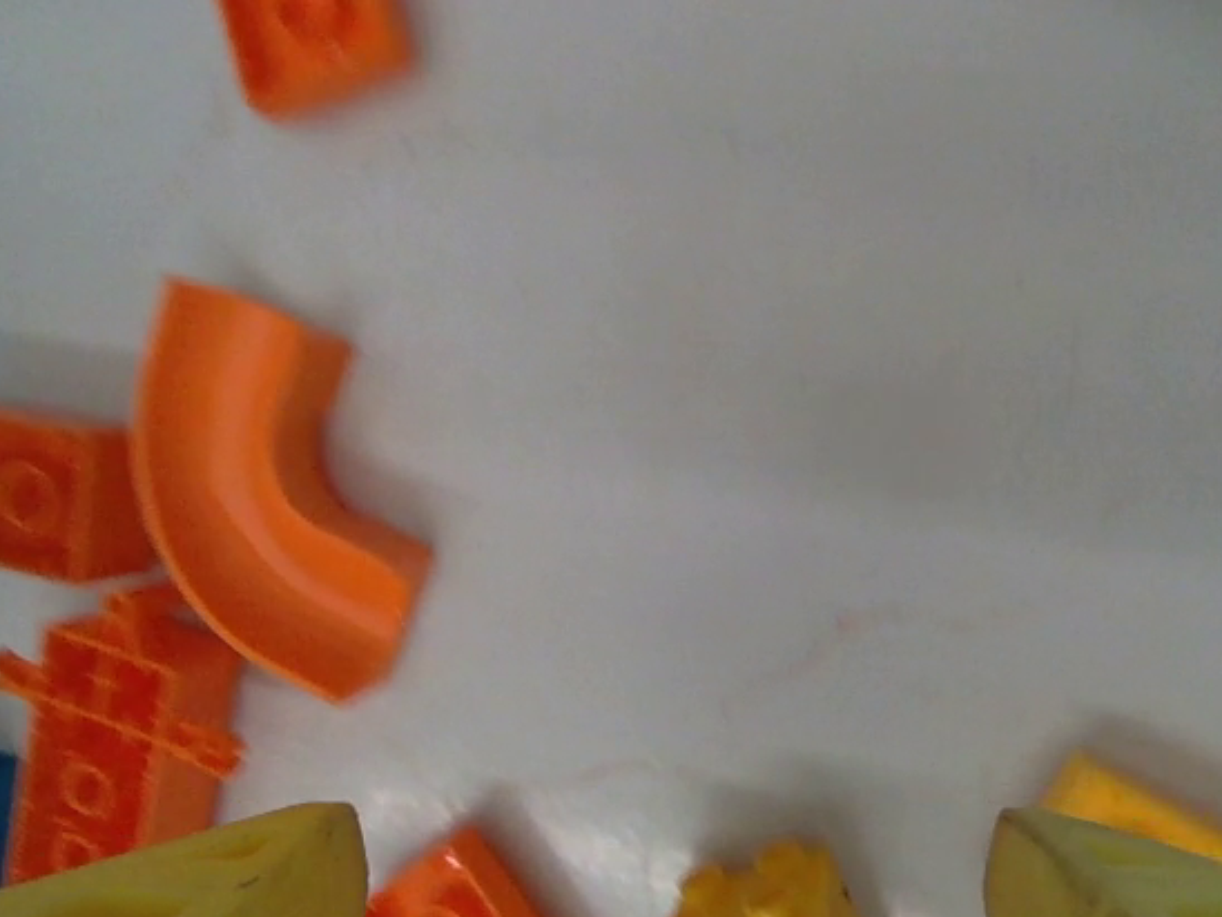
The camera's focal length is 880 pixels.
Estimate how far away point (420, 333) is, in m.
0.175
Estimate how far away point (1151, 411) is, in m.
0.148
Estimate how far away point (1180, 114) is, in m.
0.142
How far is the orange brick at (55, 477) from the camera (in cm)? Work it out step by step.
Actual span ~ 3.2 cm
Endpoints: (55, 420), (55, 578)
Apparent span = 578 - 420 = 158 px
Depth = focal length * actual span / apparent span = 880 * 3.2 / 158 = 17.8 cm
